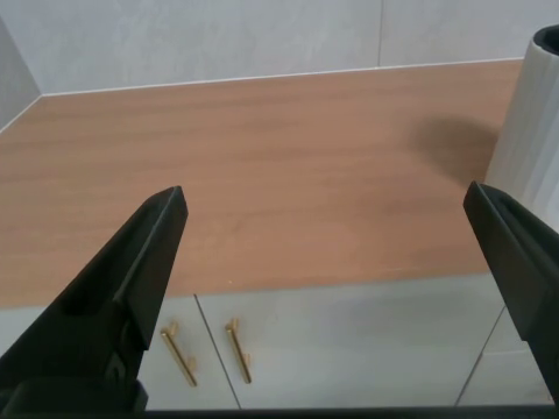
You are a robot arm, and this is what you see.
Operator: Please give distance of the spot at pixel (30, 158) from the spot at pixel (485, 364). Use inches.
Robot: Roughly 33.6 inches in a straight line.
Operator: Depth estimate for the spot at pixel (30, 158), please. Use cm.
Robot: I'd say 67.2 centimetres.
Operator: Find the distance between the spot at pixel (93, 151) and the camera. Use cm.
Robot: The depth is 67.0 centimetres.
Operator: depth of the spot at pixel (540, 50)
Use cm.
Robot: 35.6 centimetres or so.
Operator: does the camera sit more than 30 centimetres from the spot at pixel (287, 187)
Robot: Yes
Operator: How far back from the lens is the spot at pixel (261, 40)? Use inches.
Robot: Roughly 32.1 inches from the viewpoint.
